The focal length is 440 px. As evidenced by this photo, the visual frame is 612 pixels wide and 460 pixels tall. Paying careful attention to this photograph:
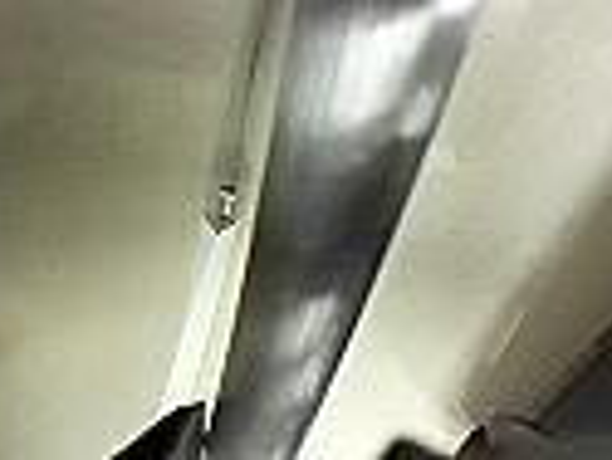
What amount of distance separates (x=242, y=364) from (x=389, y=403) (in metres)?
0.925

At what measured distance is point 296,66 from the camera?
72mm

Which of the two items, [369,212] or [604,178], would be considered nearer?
[369,212]

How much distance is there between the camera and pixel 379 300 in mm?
853

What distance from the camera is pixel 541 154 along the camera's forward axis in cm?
65.0

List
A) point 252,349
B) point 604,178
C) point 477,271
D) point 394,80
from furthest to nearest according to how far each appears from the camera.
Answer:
point 477,271
point 604,178
point 252,349
point 394,80

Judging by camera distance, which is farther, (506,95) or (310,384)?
(506,95)

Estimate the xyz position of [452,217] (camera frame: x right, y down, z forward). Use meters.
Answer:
(0.237, -0.020, 0.736)

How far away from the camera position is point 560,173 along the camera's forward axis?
647 mm

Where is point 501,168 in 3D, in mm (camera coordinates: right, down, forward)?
(291, -92, 680)

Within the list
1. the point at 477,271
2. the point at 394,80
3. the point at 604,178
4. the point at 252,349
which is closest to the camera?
the point at 394,80

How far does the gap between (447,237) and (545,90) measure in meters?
0.256

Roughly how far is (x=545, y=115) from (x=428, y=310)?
0.371m

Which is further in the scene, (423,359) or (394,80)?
(423,359)

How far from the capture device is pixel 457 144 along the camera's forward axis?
0.696 m

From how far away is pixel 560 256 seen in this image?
2.237ft

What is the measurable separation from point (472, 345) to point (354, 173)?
80.3 cm

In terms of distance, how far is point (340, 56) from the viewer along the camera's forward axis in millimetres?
69

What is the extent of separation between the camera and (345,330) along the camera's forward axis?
0.095 m

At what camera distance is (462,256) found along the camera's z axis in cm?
75.1

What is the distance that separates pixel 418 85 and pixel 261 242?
3.9cm

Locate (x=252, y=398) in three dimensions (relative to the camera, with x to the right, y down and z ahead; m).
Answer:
(-0.012, 0.038, 0.099)

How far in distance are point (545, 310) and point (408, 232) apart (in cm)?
24.0
